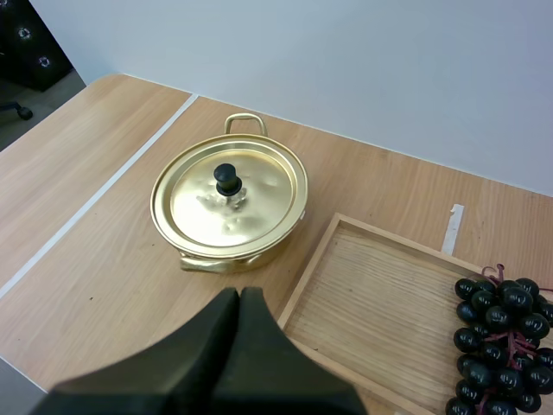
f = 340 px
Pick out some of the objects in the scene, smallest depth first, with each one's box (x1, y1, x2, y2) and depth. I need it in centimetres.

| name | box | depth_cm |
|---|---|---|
| dark grape bunch | [446, 264, 553, 415] | 26.5 |
| wooden tray | [278, 214, 481, 415] | 34.2 |
| gold metal pot | [150, 113, 308, 273] | 35.1 |
| black tufted chair | [0, 0, 72, 91] | 182.2 |

